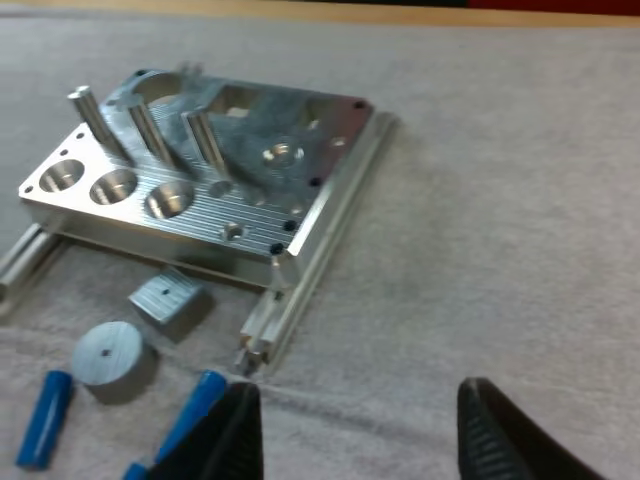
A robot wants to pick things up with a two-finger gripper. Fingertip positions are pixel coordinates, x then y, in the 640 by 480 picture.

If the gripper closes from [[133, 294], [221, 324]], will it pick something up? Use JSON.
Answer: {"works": true}

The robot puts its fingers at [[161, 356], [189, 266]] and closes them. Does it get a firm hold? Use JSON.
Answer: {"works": false, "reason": "blocked"}

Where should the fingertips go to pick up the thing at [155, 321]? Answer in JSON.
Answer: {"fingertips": [[127, 294], [208, 341]]}

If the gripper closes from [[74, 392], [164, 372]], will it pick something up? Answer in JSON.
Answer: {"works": true}

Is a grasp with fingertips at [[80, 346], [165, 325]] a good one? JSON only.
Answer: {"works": false, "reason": "slips"}

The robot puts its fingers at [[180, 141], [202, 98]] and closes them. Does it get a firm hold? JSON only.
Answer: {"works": false, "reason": "misses"}

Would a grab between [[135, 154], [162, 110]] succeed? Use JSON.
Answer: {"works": true}

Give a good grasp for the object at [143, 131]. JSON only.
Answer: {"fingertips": [[125, 140], [170, 123]]}

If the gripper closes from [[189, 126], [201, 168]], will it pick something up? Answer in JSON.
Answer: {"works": true}

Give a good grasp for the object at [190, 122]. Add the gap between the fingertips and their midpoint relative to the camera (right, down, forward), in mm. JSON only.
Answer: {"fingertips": [[183, 150], [227, 138]], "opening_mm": 35, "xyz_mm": [-95, -82, 475]}

